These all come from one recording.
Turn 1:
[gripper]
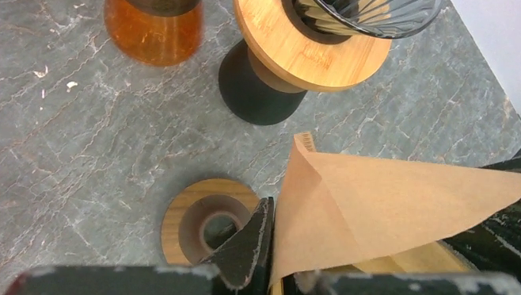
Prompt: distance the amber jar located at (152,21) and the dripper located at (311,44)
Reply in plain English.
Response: The 3D distance between the amber jar located at (152,21) and the dripper located at (311,44) comes to 13.0 cm.

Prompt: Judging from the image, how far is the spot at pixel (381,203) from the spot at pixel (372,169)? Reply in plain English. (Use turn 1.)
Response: The Euclidean distance from the spot at pixel (381,203) to the spot at pixel (372,169) measures 1.7 cm.

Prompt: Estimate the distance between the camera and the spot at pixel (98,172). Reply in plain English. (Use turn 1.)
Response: The spot at pixel (98,172) appears at a camera distance of 30.4 cm.

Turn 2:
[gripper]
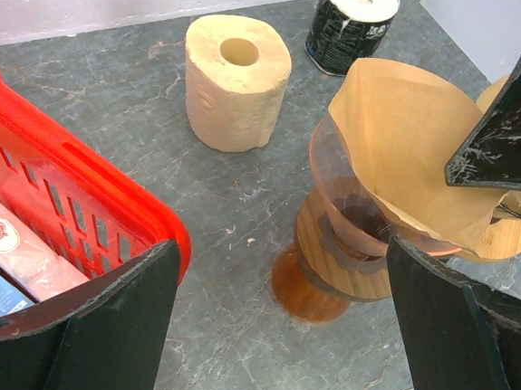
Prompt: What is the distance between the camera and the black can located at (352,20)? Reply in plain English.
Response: The distance between the lens and the black can located at (352,20) is 48.5 cm.

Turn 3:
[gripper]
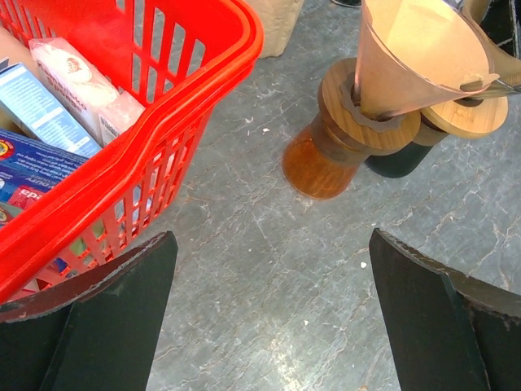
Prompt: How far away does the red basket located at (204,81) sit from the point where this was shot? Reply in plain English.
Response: The range from the camera to the red basket located at (204,81) is 15.7 cm.

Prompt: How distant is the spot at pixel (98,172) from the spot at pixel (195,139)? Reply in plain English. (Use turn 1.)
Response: Between the spot at pixel (195,139) and the spot at pixel (98,172), the distance is 9.0 cm.

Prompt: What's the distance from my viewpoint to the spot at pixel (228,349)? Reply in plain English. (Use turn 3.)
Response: The camera sees the spot at pixel (228,349) at a depth of 34.1 cm.

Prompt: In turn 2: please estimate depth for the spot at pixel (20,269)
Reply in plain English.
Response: Judging by eye, the spot at pixel (20,269) is 25.8 cm from the camera.

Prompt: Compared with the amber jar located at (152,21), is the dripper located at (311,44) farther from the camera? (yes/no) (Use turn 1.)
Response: no

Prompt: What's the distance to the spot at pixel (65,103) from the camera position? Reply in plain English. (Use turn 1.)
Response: The depth at the spot at pixel (65,103) is 30.7 cm.

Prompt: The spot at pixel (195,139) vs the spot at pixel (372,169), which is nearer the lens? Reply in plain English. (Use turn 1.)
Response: In the comparison between the spot at pixel (195,139) and the spot at pixel (372,169), the closer to the camera is the spot at pixel (372,169).

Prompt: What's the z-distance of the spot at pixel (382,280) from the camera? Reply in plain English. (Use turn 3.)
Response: Along the camera's viewing axis, the spot at pixel (382,280) is 12.9 cm out.

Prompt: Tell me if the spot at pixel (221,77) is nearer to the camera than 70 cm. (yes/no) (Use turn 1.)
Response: yes

